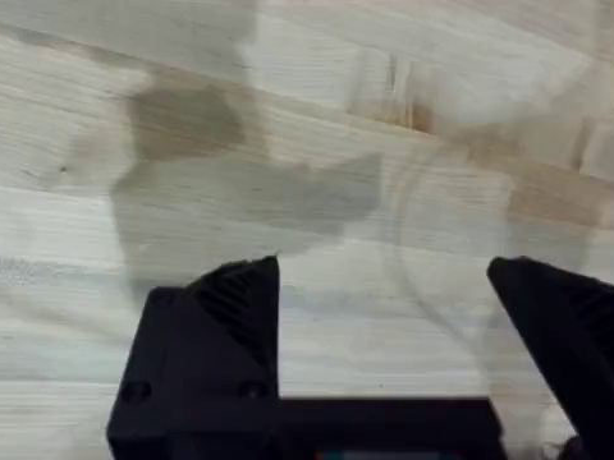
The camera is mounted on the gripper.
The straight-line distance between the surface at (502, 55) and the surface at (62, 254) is 35 centimeters.
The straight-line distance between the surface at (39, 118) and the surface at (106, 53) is 6 centimeters.
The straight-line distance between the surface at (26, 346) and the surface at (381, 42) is 32 centimeters.
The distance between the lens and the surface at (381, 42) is 33 centimeters.
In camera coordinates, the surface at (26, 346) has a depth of 31 centimeters.
